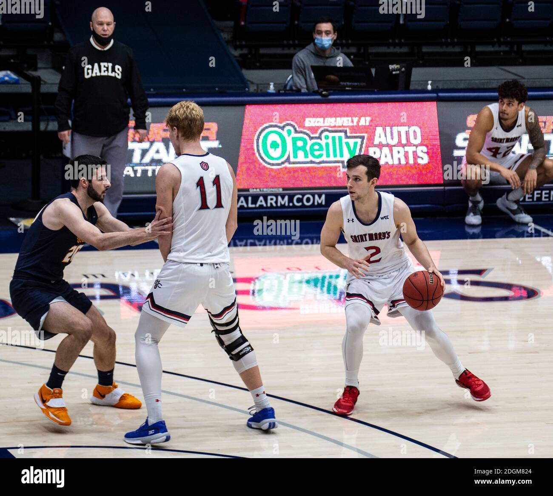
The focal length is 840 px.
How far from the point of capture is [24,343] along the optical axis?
248 inches

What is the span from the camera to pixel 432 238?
31.7 feet

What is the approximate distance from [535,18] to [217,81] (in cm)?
677

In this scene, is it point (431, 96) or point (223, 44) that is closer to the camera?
point (431, 96)

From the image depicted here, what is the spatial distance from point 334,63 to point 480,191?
2500 millimetres

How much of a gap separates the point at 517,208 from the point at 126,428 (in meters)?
7.01

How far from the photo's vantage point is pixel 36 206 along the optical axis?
1066 centimetres

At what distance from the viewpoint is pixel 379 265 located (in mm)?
5270

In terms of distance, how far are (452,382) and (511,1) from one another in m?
13.2

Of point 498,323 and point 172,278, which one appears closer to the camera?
point 172,278

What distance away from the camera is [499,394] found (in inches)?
208

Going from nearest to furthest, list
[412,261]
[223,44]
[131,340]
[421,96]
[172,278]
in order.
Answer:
[172,278], [131,340], [412,261], [421,96], [223,44]

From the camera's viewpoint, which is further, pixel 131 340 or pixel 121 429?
pixel 131 340

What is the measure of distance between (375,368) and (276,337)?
0.96m

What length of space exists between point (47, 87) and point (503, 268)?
346 inches

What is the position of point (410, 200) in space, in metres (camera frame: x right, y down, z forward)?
(1.69, -0.59, 10.62)

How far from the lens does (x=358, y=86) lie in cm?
1045

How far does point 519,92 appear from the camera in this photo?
9.40 meters

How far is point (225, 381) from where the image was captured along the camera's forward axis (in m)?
5.57

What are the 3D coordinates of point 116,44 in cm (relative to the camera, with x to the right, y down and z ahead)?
(-171, -218, 904)

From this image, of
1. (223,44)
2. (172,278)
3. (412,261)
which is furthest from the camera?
(223,44)

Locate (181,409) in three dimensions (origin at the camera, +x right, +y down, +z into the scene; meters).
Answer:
(-0.57, 0.97, 5.05)

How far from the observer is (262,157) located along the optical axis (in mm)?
10227
